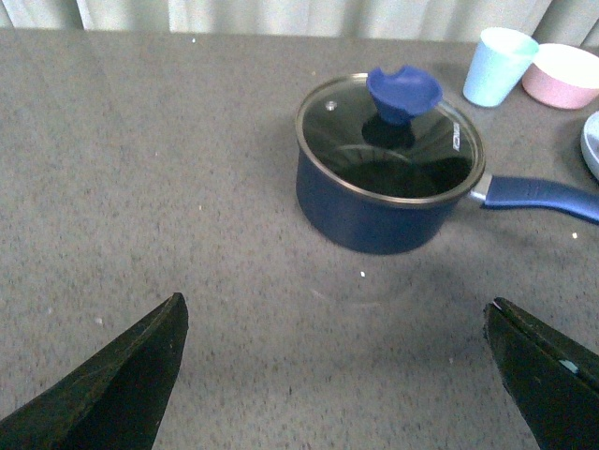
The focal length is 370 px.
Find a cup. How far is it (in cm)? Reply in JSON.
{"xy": [504, 55], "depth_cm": 45.8}
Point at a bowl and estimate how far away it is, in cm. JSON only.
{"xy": [566, 89], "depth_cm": 51.0}
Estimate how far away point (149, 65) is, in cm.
52.6
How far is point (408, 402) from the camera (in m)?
0.27
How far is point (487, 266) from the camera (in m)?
0.35
